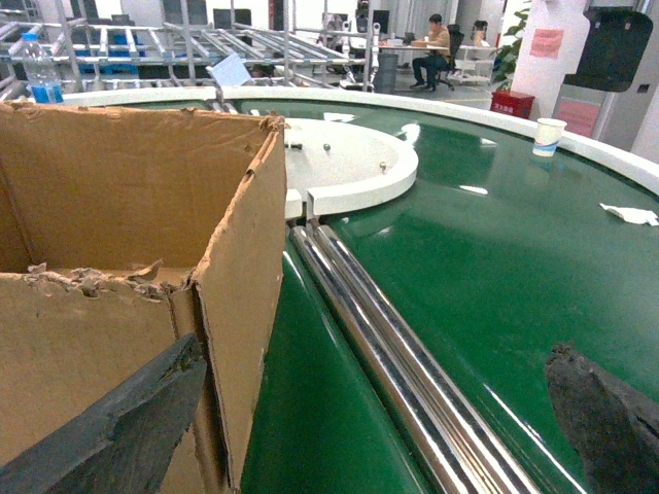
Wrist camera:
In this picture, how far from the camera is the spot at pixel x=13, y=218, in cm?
46.8

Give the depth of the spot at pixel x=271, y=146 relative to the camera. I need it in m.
0.355

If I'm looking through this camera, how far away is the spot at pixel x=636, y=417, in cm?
7.2

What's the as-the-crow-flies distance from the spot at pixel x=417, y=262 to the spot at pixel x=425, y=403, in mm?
262

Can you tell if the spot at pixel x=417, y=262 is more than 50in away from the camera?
No.

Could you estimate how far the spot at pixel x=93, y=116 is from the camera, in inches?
16.6

